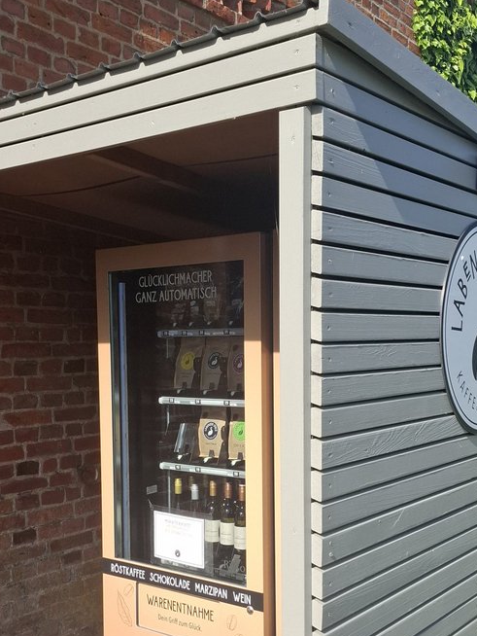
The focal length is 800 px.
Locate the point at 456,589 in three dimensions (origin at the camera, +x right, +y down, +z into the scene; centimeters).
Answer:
(103, 129, 369)

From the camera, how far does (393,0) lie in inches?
339

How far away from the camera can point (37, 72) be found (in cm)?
469

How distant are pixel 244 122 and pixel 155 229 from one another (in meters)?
2.05

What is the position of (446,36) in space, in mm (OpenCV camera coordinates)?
(2333, -3135, 9309)

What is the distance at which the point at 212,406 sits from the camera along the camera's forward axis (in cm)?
401

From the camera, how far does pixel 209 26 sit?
6033 mm

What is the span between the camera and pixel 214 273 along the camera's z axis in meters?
3.73

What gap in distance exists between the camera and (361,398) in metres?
2.92

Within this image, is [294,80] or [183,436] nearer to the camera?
[294,80]

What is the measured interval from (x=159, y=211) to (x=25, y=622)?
7.93 feet

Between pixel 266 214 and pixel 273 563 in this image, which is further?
pixel 266 214

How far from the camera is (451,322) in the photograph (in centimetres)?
364

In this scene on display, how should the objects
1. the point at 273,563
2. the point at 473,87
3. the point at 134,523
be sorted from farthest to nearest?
the point at 473,87 > the point at 134,523 > the point at 273,563

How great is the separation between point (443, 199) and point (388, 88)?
0.68 metres

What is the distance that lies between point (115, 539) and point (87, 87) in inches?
88.7

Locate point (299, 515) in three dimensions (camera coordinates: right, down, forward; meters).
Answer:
(0.21, 0.67, 2.65)

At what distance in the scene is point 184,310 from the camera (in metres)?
3.96

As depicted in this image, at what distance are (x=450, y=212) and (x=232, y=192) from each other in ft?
3.53

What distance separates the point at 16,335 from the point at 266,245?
1.70 m

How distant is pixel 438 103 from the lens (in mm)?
3360

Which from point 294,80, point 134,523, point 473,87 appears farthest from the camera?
point 473,87
